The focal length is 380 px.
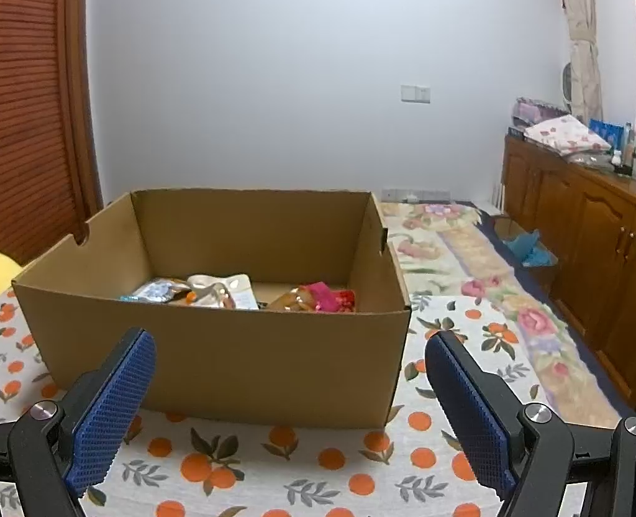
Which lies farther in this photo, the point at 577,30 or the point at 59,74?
the point at 577,30

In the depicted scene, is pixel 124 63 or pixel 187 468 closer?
pixel 187 468

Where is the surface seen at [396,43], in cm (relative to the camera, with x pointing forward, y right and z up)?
(180.9, 44.7, 115.1)

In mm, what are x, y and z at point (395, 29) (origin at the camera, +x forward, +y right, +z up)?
(1774, 441, 1221)

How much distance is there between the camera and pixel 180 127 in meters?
2.021

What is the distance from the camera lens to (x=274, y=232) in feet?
1.494

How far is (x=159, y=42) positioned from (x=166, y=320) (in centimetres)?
213.8

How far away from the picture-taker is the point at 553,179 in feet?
5.104

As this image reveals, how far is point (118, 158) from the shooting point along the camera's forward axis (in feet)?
6.868

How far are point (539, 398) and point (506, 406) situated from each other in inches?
11.25

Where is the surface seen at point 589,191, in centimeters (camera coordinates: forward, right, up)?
(127.8, 113.1, 24.8)

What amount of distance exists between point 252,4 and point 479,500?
85.86 inches

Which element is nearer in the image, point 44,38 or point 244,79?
point 44,38

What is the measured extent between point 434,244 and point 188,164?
154.7cm

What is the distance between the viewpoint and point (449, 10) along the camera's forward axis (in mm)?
1708

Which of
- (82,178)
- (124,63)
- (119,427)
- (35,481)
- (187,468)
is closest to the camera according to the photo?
(35,481)

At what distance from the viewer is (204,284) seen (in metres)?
0.411

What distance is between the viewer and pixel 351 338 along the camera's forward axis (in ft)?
0.776

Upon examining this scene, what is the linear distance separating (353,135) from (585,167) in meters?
1.250

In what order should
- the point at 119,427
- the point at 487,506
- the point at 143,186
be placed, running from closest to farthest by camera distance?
the point at 119,427 → the point at 487,506 → the point at 143,186

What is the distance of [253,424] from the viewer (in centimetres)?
28.8

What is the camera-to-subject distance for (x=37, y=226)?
0.961m

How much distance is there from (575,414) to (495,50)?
1.997 m
